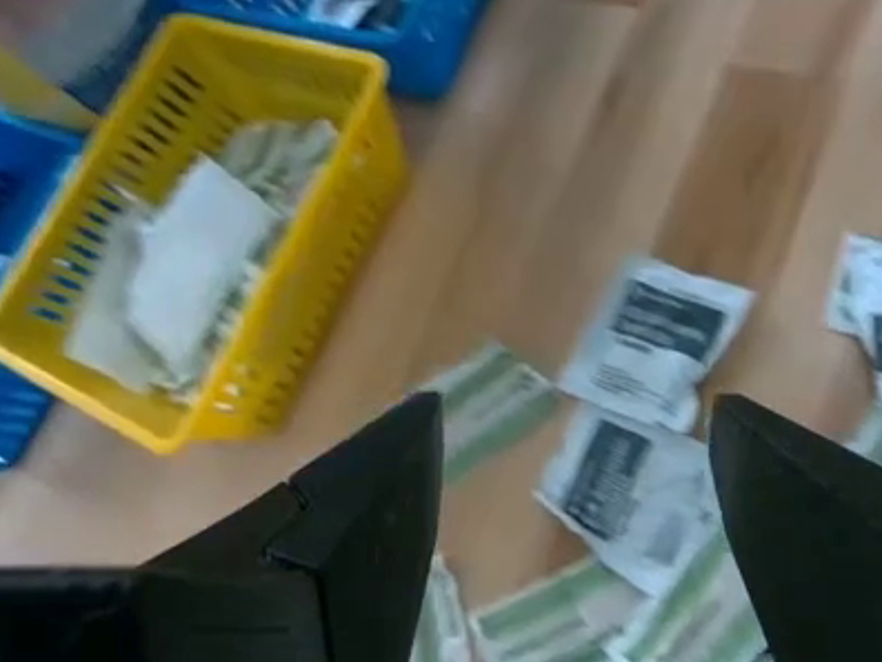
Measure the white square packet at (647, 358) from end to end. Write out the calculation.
Actual size ≈ 5.3 cm
Opposite edges: (621, 411), (689, 274)
Apparent size = √((689 − 621)² + (411 − 274)²) = 153 px
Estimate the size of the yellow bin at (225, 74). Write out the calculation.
Actual size ≈ 15.1 cm
Opposite edges: (104, 421), (315, 42)
Apparent size = √((315 − 104)² + (421 − 42)²) = 434 px
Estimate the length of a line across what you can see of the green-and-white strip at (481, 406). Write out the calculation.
Actual size ≈ 3.4 cm
Opposite edges: (456, 367), (508, 447)
Apparent size = √((508 − 456)² + (447 − 367)²) = 95 px
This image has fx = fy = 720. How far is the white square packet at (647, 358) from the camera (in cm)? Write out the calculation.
Depth = focal length × actual size ÷ apparent size = 720 × 5.3 ÷ 153 = 24.9 cm
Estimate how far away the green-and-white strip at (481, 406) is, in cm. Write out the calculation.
Depth = focal length × actual size ÷ apparent size = 720 × 3.4 ÷ 95 = 25.8 cm
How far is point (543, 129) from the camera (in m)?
0.293
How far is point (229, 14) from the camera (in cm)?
28.3
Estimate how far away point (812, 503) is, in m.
0.076
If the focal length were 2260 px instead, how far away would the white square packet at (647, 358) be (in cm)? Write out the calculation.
Depth = focal length × actual size ÷ apparent size = 2260 × 5.3 ÷ 153 = 78.3 cm
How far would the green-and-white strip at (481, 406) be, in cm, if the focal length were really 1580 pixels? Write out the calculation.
Depth = focal length × actual size ÷ apparent size = 1580 × 3.4 ÷ 95 = 56.5 cm
